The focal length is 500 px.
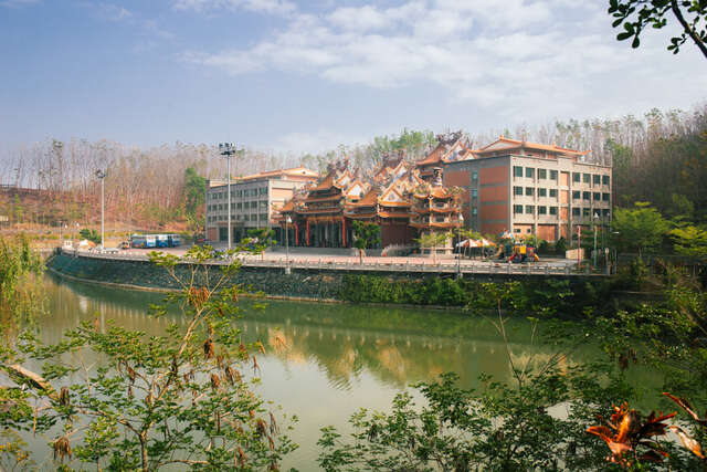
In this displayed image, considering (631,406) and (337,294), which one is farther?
(337,294)

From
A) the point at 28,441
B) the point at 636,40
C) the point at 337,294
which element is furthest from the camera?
the point at 337,294

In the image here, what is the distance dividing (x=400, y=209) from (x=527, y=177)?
13.5m

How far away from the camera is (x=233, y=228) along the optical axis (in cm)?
7894

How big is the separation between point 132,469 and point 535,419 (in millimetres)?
6661

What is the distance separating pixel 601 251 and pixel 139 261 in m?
42.8

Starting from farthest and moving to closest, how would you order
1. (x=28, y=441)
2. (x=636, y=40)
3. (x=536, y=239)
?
(x=536, y=239), (x=28, y=441), (x=636, y=40)

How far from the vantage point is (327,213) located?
5819cm

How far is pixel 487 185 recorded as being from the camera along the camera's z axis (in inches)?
2042

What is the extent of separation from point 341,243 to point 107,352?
49.8 m

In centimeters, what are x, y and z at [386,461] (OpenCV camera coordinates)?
(67, 463, 1021)

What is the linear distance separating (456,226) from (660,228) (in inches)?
651

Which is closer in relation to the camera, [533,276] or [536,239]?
[533,276]

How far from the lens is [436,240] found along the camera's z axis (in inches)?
1802

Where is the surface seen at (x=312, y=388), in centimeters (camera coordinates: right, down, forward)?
(-157, 578, 1883)

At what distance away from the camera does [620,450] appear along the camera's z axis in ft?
15.8

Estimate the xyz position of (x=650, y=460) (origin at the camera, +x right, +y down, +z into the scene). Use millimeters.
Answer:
(3047, 2304, 5102)

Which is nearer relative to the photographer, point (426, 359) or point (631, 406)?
point (631, 406)

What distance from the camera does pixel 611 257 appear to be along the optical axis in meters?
37.2

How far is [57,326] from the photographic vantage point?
30.4 m

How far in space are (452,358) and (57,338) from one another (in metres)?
20.9

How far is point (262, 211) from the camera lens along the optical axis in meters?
74.2

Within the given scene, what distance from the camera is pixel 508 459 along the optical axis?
27.1ft
